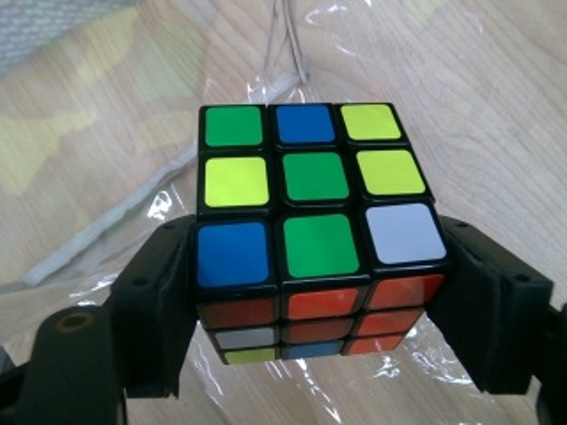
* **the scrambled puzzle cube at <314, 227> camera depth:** 8.7 centimetres.
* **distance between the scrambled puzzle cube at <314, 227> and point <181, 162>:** 15.1 centimetres.
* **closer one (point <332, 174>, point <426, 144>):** Point <332, 174>.
